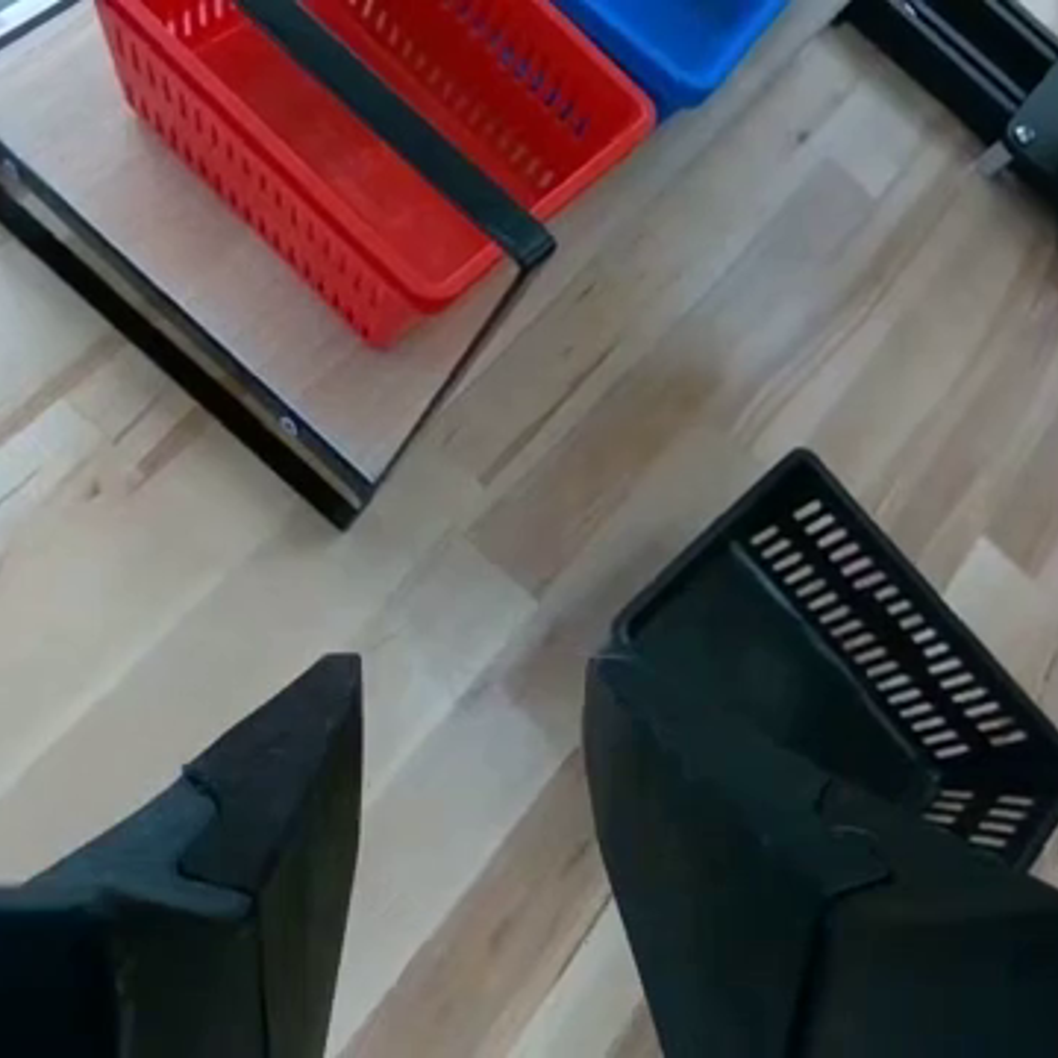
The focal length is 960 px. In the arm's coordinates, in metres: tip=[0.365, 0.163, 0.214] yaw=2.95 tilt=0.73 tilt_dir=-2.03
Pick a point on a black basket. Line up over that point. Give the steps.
Black basket: pixel (792, 615)
Where the gripper would land: (276, 820)
Error right in the picture ~ 0.209 m
Error up in the picture ~ 0.084 m
Picture right, in the arm's axes = (cos(yaw), sin(yaw)) = (cos(2.95), sin(2.95)) = (-0.982, 0.190)
Picture up, in the arm's axes = (-sin(yaw), cos(yaw)) = (-0.190, -0.982)
Move = error right * picture right + error up * picture up = 0.209 * (-0.982, 0.190) + 0.084 * (-0.190, -0.982) = (-0.221, -0.043) m
New position = tip + move = (0.365, 0.163) + (-0.221, -0.043) = (0.144, 0.120) m
Length of the move = sqrt((-0.221)**2 + (-0.043)**2) = 0.225 m
Already lined up (within 0.02 m)? 0.225 >= 0.02, so no
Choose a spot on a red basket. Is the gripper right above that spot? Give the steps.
Red basket: pixel (492, 69)
Where the gripper would land: (276, 820)
Error right in the picture ~ 0.055 m
Error up in the picture ~ 0.249 m
Picture right, in the arm's axes = (cos(yaw), sin(yaw)) = (cos(2.95), sin(2.95)) = (-0.982, 0.190)
Picture up, in the arm's axes = (-sin(yaw), cos(yaw)) = (-0.190, -0.982)
Move = error right * picture right + error up * picture up = 0.055 * (-0.982, 0.190) + 0.249 * (-0.190, -0.982) = (-0.101, -0.234) m
New position = tip + move = (0.365, 0.163) + (-0.101, -0.234) = (0.264, -0.071) m
Length of the move = sqrt((-0.101)**2 + (-0.234)**2) = 0.255 m
Lined up (within 0.02 m)? 0.255 >= 0.02, so no
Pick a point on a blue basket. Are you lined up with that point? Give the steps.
Blue basket: pixel (695, 54)
Where the gripper would land: (276, 820)
Error right in the picture ~ 0.124 m
Error up in the picture ~ 0.255 m
Picture right, in the arm's axes = (cos(yaw), sin(yaw)) = (cos(2.95), sin(2.95)) = (-0.982, 0.190)
Picture up, in the arm's axes = (-sin(yaw), cos(yaw)) = (-0.190, -0.982)
Move = error right * picture right + error up * picture up = 0.124 * (-0.982, 0.190) + 0.255 * (-0.190, -0.982) = (-0.170, -0.227) m
New position = tip + move = (0.365, 0.163) + (-0.170, -0.227) = (0.195, -0.064) m
Length of the move = sqrt((-0.170)**2 + (-0.227)**2) = 0.284 m
Lined up (within 0.02 m)? 0.284 >= 0.02, so no
